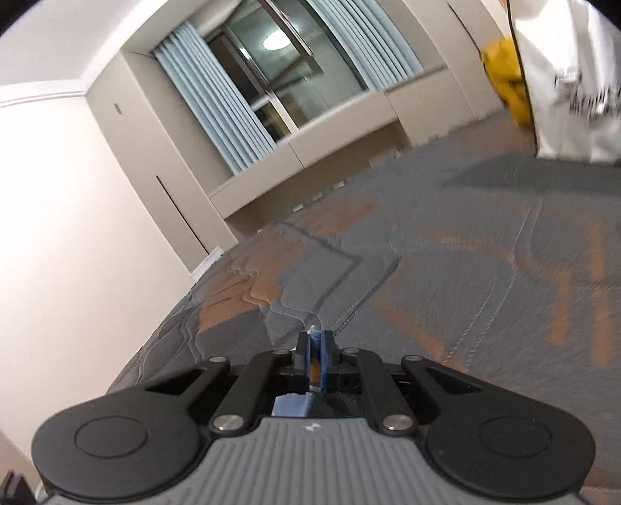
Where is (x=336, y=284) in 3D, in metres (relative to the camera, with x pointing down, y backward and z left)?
(0.022, -0.413, -0.032)

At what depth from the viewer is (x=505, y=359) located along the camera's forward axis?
16.5 cm

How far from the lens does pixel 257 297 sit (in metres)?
0.54

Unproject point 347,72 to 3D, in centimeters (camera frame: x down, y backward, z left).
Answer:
(-173.1, -209.1, -29.0)

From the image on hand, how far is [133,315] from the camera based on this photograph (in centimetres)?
162.8

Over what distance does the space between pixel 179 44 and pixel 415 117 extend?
6.877ft

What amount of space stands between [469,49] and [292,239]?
176.5 cm

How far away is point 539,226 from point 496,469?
32.7 centimetres

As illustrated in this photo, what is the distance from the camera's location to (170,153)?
1801mm

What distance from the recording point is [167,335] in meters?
0.66

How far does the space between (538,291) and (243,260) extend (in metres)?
0.82

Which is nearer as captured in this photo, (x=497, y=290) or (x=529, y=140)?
(x=497, y=290)

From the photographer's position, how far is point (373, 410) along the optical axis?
6.0 cm

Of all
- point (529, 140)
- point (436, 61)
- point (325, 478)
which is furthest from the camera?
point (436, 61)

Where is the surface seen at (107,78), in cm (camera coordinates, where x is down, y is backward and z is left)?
(-156.5, -149.5, 169.9)

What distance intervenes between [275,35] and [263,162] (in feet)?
4.44

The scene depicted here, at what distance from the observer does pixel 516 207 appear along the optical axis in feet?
1.03

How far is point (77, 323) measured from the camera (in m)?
1.24

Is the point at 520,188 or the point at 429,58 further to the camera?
the point at 429,58

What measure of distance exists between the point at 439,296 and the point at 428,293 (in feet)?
0.05

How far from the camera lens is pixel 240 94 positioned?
2.00m

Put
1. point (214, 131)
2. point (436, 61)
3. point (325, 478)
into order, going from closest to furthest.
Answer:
1. point (325, 478)
2. point (436, 61)
3. point (214, 131)

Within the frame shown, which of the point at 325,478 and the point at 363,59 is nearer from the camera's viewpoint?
the point at 325,478
